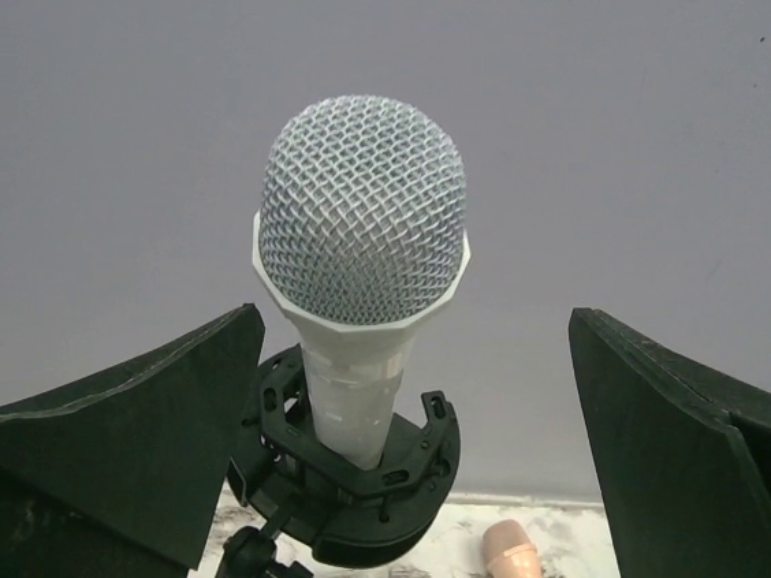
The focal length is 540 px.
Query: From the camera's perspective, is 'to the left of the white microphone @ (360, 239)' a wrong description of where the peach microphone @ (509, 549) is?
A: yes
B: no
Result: A: yes
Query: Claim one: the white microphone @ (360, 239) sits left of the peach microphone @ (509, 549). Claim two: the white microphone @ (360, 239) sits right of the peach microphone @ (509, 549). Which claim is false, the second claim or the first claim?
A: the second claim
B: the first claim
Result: A: the second claim
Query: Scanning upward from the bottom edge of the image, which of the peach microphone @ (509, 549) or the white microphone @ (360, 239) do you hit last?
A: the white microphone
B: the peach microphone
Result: A: the white microphone
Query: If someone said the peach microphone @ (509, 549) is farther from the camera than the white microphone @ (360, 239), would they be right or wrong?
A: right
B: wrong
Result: A: right
